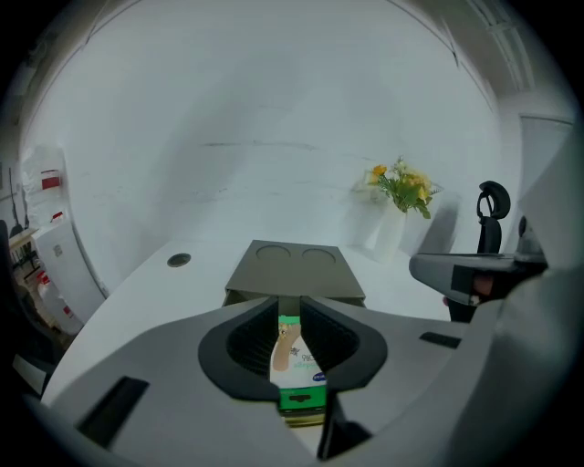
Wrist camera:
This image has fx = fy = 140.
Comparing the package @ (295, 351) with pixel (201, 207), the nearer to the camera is the package @ (295, 351).
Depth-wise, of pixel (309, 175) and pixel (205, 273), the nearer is pixel (205, 273).
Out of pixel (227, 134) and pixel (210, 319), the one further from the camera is pixel (227, 134).
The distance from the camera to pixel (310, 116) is thirty-one centimetres.
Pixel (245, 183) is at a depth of thirty-six centimetres.
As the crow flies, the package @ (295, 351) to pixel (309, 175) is thirty-nine centimetres.
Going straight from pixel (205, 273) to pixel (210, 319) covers twenty-seven centimetres.
